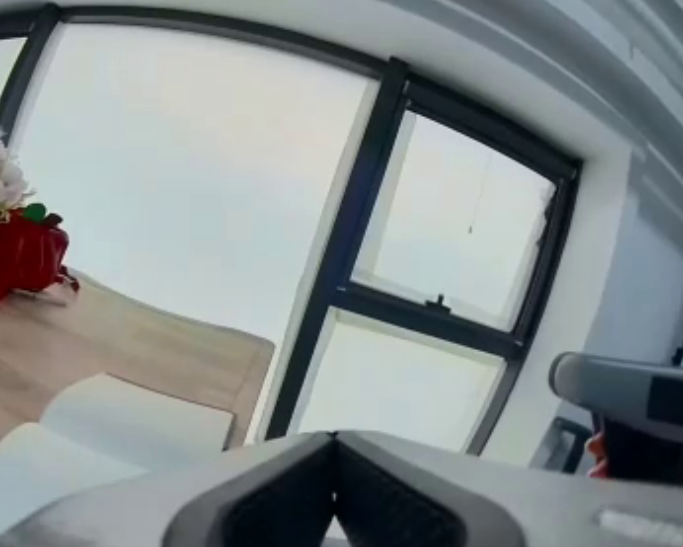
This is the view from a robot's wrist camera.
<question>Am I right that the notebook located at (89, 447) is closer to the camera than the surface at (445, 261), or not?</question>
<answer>yes</answer>
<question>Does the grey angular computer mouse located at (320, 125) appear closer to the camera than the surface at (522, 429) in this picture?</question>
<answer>I don't see the grey angular computer mouse anywhere in the frame.</answer>
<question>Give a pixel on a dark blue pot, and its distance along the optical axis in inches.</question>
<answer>I don't see the dark blue pot anywhere in the frame.</answer>
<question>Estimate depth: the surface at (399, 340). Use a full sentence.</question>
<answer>The distance from the camera to the surface at (399, 340) is 44.5 inches.</answer>
